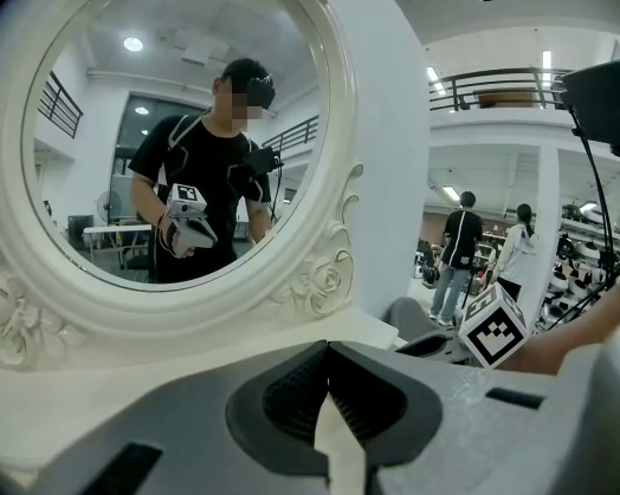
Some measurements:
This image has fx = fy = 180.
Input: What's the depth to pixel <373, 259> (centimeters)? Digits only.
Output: 47.0
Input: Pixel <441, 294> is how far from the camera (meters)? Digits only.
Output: 1.911
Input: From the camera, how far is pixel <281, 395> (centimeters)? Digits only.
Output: 6.1
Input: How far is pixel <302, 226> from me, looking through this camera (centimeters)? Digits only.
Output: 27.9
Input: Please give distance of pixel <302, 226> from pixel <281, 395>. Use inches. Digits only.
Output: 9.4
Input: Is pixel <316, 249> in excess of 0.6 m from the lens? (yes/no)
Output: No.
